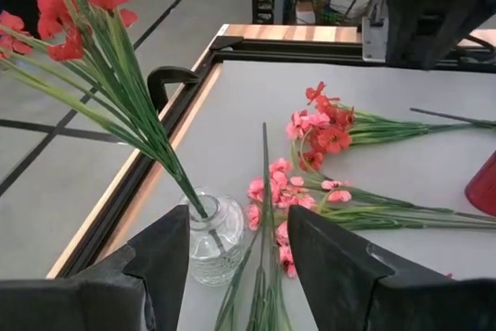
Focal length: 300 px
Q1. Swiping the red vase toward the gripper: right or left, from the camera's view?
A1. left

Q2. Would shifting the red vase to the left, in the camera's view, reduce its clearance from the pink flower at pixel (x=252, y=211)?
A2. yes

